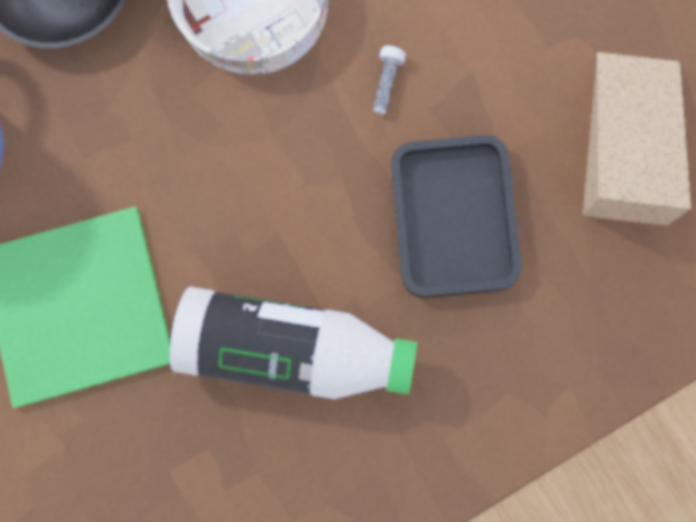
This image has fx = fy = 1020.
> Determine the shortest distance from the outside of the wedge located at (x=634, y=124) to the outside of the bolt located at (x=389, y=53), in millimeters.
121
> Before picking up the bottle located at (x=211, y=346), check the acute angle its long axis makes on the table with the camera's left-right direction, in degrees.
10
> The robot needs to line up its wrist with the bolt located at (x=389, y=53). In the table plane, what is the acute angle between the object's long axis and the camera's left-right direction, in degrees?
77
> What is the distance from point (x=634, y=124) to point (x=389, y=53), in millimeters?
157
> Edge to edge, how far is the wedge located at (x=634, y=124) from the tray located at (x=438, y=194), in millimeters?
43
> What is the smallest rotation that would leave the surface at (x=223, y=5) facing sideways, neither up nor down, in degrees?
90
